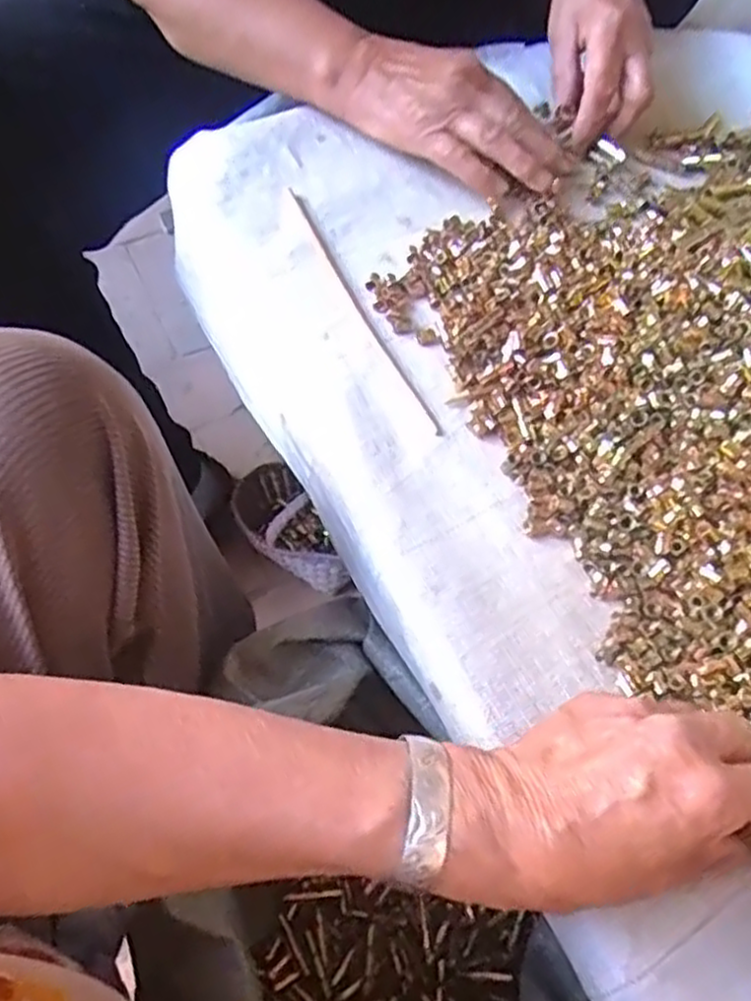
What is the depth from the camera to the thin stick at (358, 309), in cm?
48.1
